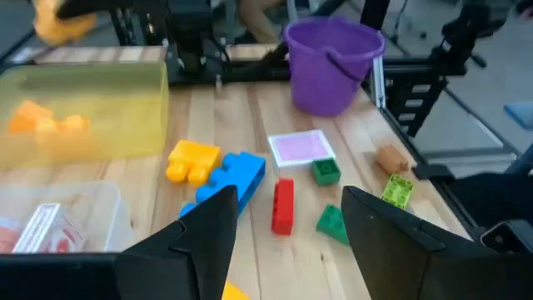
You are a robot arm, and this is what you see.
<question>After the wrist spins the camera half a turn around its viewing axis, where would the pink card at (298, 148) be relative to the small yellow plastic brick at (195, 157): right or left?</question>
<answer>left</answer>
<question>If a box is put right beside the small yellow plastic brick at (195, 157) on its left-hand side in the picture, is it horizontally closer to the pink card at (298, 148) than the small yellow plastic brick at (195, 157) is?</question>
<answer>no</answer>
